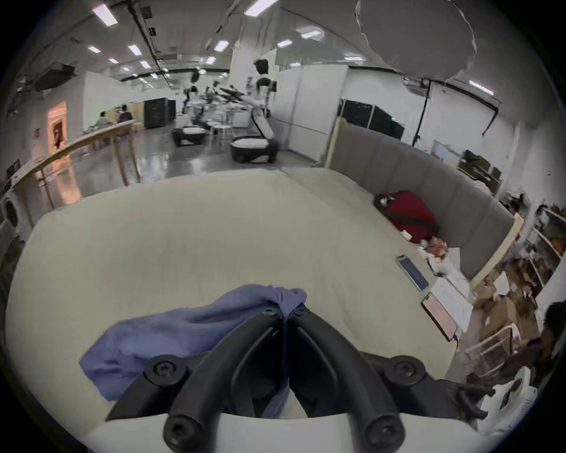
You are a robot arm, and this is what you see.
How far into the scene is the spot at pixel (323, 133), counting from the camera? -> 2385 mm
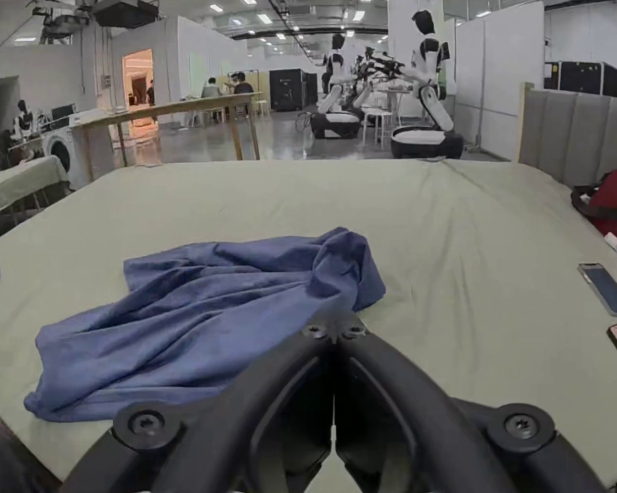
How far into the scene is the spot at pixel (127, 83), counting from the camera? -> 5551 mm
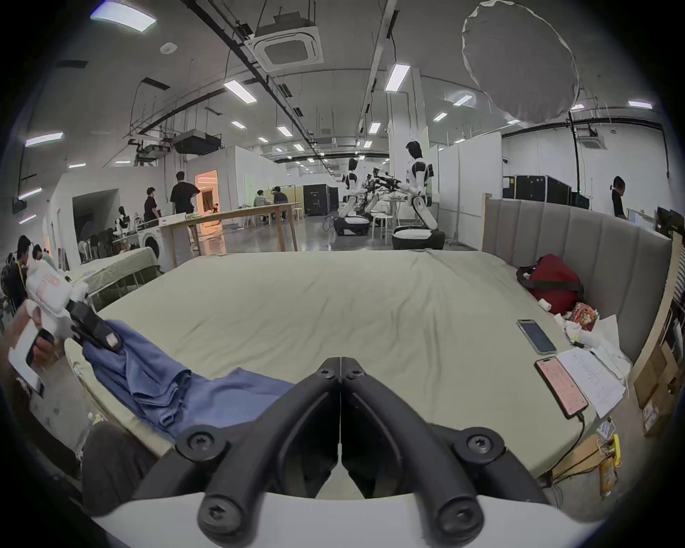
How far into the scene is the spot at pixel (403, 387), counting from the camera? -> 300 mm
